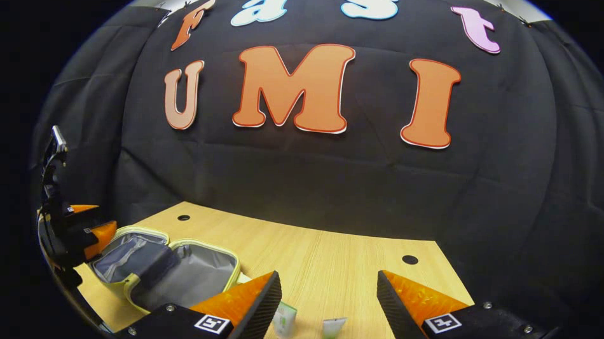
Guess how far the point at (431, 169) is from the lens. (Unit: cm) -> 51.6
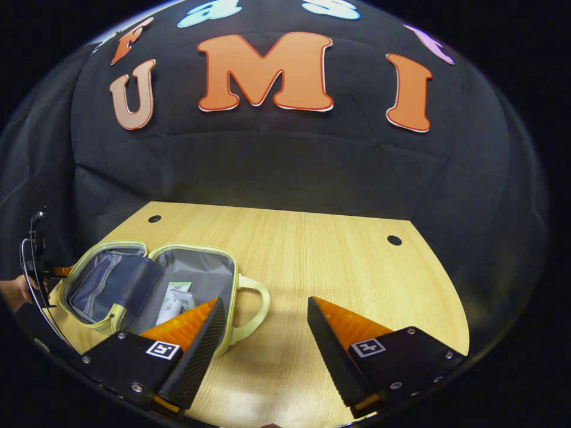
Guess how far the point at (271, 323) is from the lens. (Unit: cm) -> 30.5
